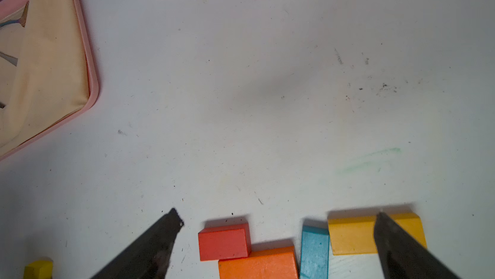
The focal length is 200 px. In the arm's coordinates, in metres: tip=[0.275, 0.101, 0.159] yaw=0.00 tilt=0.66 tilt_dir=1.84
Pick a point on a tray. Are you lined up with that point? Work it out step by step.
Tray: at (89, 62)
Going straight down, the gripper lands at: (296, 178)
Offset right in the image ≈ -0.320 m
Offset up in the image ≈ 0.152 m
Image right, in the arm's axes = (cos(yaw), sin(yaw)) = (cos(0.00), sin(0.00)) = (1.000, 0.000)
Image up, in the arm's axes = (-sin(yaw), cos(yaw)) = (0.000, 1.000)
Move = offset right · image right + offset up · image up = -0.320 · (1.000, 0.000) + 0.152 · (0.000, 1.000) = (-0.320, 0.152) m
Goal = tip + move = (0.275, 0.101) + (-0.320, 0.152) = (-0.045, 0.253) m
Length of the move = √((-0.320)² + 0.152²) = 0.354 m
Lined up (within 0.02 m)? 0.354 ≥ 0.02, so no
